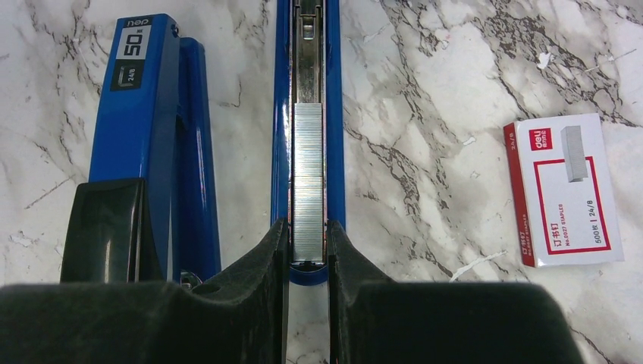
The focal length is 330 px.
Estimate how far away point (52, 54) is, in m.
0.183
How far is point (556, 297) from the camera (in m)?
0.155
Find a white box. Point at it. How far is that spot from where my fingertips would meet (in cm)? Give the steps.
Where the fingertips would meet: at (311, 226), depth: about 14.9 cm
White box: at (561, 185), depth: about 14.9 cm
Forward = object depth - fingertip depth = 14.9 - 14.9 = 0.0 cm
Right of the fingertips: about 11.4 cm
Down from the fingertips: about -1.8 cm
Distance = sqrt(forward^2 + right^2 + down^2) = sqrt(0.0^2 + 11.4^2 + (-1.8)^2) = 11.5 cm
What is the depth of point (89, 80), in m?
0.180
